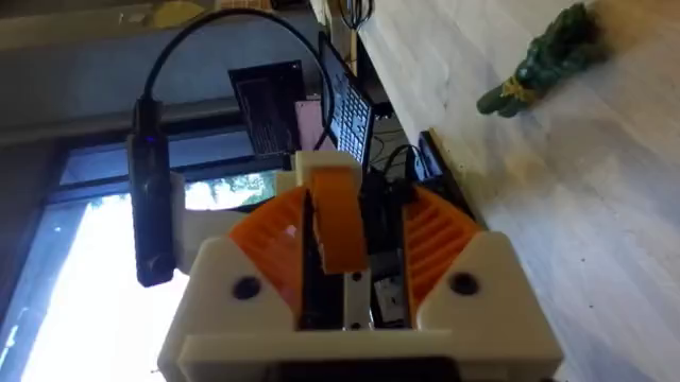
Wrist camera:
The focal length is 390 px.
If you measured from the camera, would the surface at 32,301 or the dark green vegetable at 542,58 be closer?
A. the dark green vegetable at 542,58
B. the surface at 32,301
A.

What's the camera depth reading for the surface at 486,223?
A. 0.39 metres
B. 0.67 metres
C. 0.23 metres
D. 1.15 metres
A.

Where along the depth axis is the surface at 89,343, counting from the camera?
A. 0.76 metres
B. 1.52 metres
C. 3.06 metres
C.

